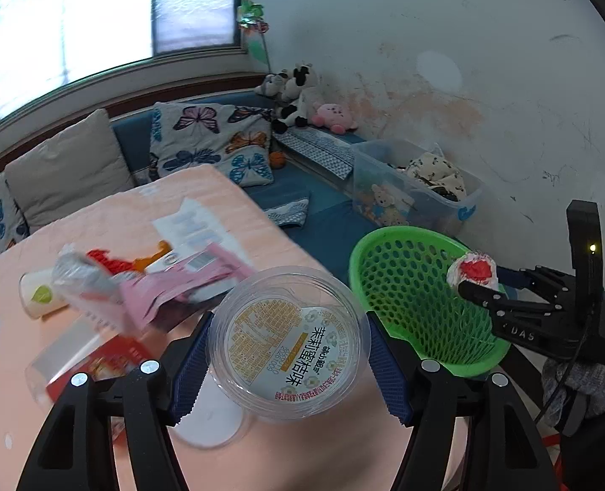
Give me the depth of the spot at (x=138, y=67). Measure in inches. Approximately 47.3 in.
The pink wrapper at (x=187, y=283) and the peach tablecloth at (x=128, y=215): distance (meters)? It comes to 0.304 m.
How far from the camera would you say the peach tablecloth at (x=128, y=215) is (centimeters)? That's 40.1 cm.
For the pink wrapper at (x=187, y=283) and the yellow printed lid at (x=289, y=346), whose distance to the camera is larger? That would be the pink wrapper.
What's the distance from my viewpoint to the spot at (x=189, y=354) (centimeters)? Roughly 8.0 cm from the viewpoint.
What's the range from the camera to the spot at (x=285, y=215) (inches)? The spot at (x=285, y=215) sits about 36.2 in away.
